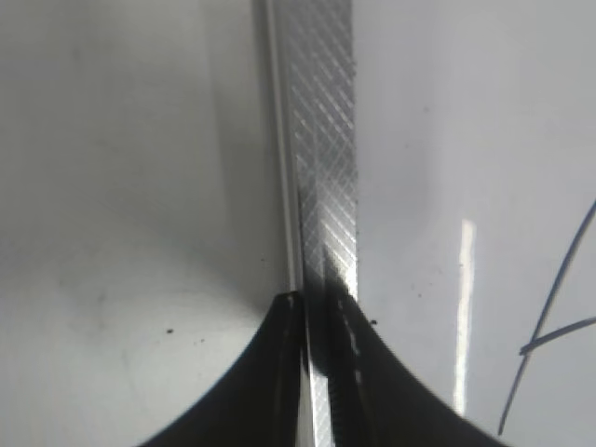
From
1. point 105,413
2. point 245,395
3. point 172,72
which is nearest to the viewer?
point 245,395

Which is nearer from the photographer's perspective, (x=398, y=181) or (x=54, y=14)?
(x=54, y=14)

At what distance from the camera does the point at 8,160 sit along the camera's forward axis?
0.312 ft

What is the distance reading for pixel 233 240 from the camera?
0.113 meters

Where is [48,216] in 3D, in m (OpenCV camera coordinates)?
(-0.054, 0.002, 0.101)

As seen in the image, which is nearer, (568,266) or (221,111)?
(221,111)

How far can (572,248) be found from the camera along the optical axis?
137 millimetres

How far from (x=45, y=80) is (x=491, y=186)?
4.24 inches

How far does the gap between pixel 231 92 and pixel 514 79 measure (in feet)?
0.228

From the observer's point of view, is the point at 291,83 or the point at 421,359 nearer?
the point at 291,83

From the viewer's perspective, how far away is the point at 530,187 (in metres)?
0.126

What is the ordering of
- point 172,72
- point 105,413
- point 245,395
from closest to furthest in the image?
point 245,395
point 172,72
point 105,413

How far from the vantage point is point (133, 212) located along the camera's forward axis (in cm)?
10.5

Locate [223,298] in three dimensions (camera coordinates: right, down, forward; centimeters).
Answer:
(-1.9, 2.3, 11.7)

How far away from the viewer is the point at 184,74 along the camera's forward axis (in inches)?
3.83

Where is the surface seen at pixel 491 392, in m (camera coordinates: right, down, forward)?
(0.062, 0.059, 0.147)

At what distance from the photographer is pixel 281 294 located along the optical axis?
11.9cm

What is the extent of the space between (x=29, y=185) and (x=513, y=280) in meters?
0.128

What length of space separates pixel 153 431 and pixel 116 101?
0.285ft

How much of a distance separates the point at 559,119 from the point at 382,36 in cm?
5.6

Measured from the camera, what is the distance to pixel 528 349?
0.146 meters

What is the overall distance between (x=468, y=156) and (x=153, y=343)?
0.306ft

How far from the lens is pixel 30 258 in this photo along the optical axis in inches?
4.06
